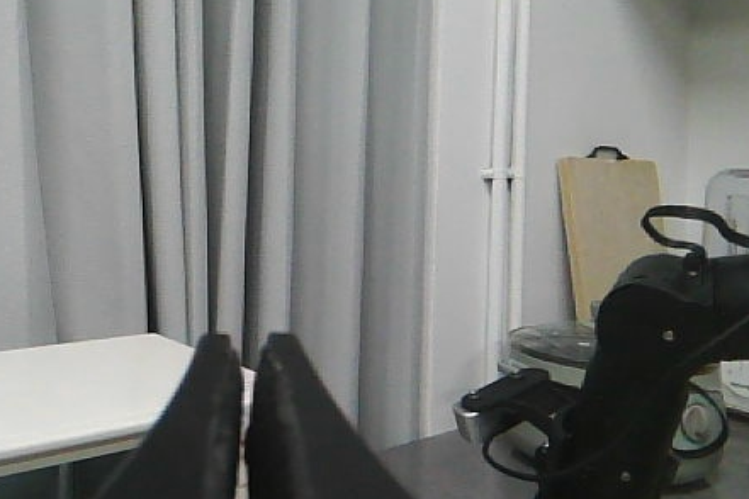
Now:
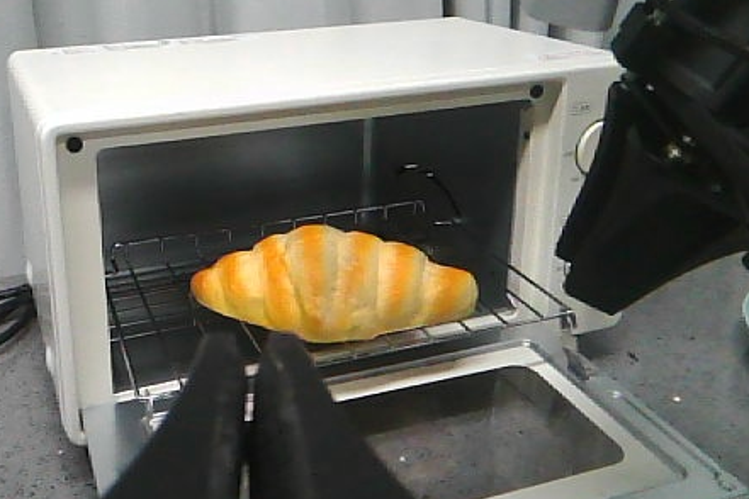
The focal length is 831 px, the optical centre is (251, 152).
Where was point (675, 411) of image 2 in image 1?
out of view
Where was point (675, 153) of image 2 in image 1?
moved
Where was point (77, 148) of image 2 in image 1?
out of view
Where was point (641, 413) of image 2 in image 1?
out of view
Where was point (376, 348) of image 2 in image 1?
out of view
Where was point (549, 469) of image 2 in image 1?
out of view
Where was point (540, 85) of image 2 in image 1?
hidden
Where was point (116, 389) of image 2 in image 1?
out of view
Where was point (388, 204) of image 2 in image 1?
out of view
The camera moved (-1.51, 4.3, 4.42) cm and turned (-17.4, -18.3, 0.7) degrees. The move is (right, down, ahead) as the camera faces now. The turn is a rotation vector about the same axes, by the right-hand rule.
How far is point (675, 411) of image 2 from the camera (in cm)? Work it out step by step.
Match in image 1: out of view, so can't triangulate
Estimated depth ≈ 49.8 cm
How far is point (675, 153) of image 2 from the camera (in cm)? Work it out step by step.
Match in image 1: it moved, so can't triangulate
Estimated depth ≈ 26.4 cm
